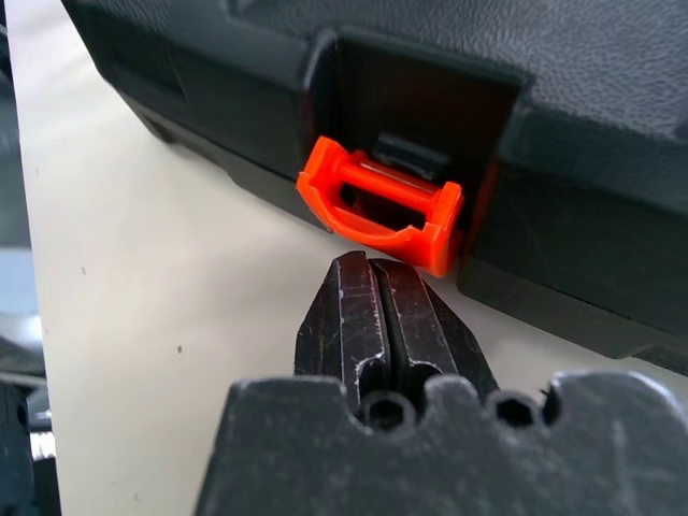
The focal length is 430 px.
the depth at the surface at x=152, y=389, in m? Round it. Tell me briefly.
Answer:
About 0.11 m.
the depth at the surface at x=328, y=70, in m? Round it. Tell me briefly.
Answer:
About 0.08 m.
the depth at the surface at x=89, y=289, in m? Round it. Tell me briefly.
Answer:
About 0.13 m.
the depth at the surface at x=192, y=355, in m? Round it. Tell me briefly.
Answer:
About 0.11 m.
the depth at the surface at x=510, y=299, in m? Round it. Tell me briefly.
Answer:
About 0.09 m.
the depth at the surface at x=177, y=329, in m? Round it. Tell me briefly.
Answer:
About 0.12 m.
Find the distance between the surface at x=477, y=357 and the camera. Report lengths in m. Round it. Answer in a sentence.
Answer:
The camera is 0.07 m from the surface at x=477, y=357.
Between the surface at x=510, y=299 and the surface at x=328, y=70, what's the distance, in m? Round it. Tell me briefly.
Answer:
About 0.06 m, straight-line.
